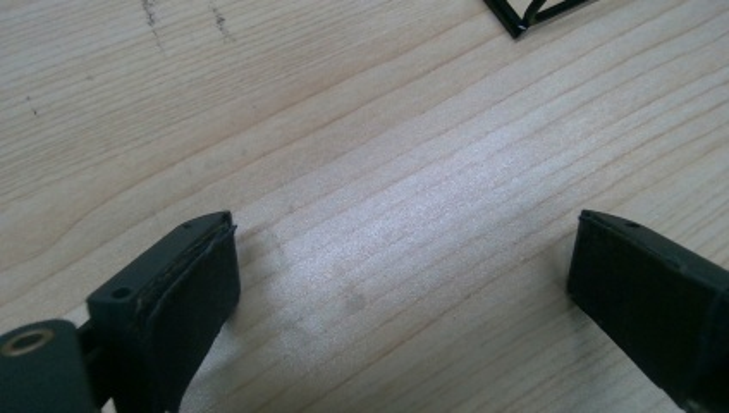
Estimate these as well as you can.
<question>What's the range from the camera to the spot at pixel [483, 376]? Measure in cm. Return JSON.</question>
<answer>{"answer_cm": 9.6}</answer>
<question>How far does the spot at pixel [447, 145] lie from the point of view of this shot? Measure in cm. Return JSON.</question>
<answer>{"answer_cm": 11.4}</answer>
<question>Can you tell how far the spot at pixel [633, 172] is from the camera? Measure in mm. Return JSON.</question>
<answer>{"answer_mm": 110}</answer>
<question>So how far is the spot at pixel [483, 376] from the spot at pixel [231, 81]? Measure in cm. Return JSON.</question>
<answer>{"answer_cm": 11.5}</answer>
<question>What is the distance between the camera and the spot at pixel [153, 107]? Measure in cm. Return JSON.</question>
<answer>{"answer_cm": 11.8}</answer>
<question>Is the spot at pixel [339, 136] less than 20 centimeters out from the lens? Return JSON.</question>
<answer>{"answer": true}</answer>
